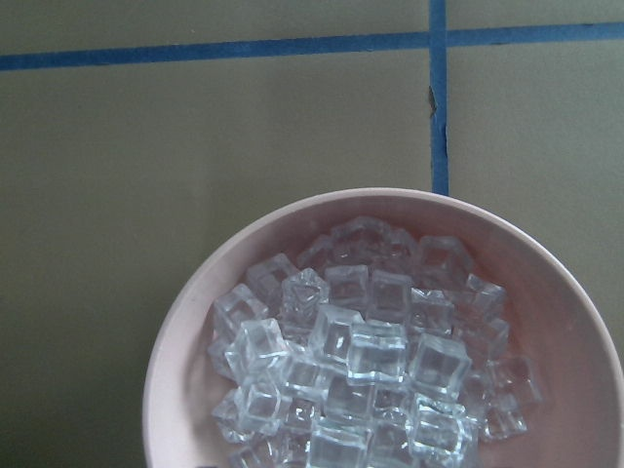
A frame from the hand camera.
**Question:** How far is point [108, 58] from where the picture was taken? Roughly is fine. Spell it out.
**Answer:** Twenty-nine centimetres

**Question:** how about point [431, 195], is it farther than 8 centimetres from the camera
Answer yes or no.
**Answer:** Yes

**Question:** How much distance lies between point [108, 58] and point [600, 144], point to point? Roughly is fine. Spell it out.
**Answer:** Thirty-two centimetres

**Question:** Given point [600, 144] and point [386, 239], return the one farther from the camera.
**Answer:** Point [600, 144]

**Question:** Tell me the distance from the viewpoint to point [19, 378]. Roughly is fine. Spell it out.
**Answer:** Thirty centimetres

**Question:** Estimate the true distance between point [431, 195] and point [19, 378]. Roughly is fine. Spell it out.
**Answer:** Thirty centimetres

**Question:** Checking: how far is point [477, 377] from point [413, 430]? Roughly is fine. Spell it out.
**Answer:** Four centimetres

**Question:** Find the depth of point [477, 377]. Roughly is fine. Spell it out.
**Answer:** Twenty-four centimetres

